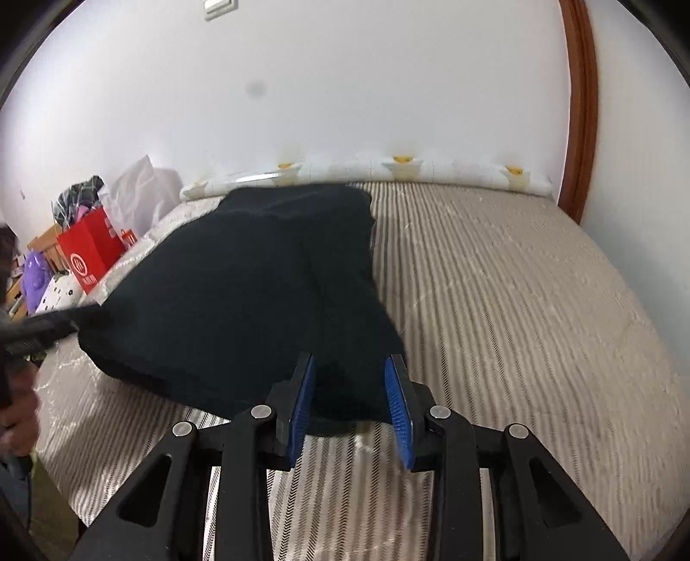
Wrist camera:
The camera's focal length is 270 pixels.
the spot at [235, 280] depth	7.3 inches
the bedspread at [517, 302] depth (from camera)	8.9 inches
